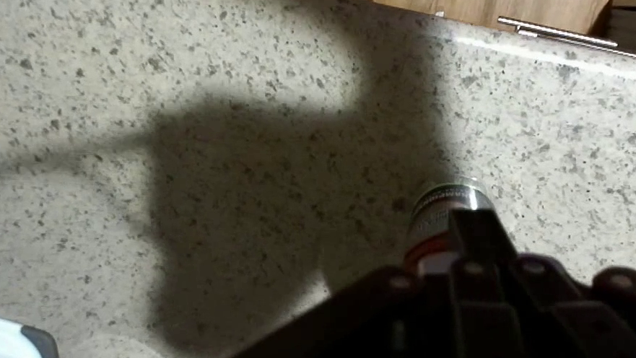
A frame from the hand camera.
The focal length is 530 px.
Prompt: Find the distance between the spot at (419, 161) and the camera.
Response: 0.468 metres.

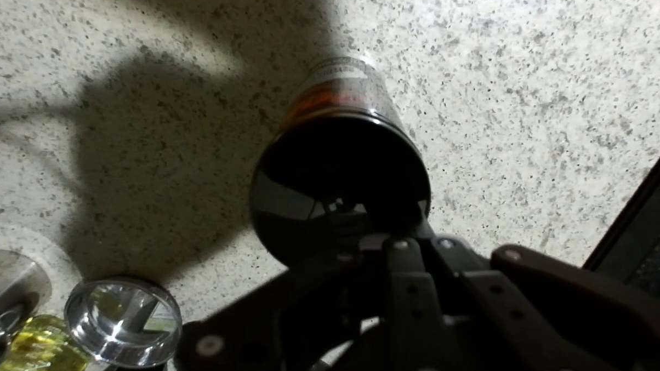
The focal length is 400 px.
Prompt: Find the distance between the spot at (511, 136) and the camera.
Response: 0.385 metres.

